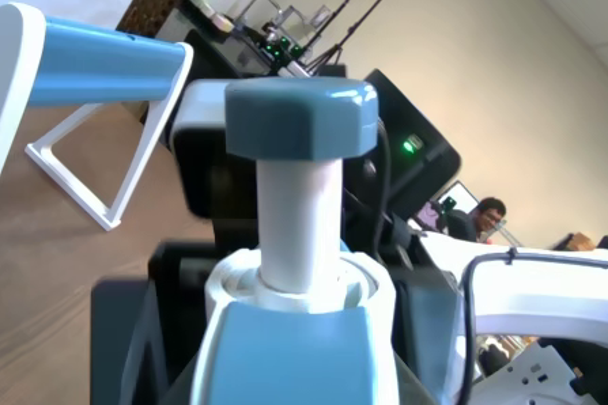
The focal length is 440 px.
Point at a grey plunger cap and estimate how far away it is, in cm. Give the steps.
Location: (298, 118)
Opposite edges: (226, 118), (377, 118)
Size in pixels = 377 − 226 = 151 px
Physical size ≈ 2.6 cm
Depth = focal length × physical size ÷ size in pixels = 440 × 2.6 ÷ 151 = 7.6 cm
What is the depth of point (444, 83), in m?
4.627
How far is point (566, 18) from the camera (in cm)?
459.7
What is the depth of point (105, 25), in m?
0.938
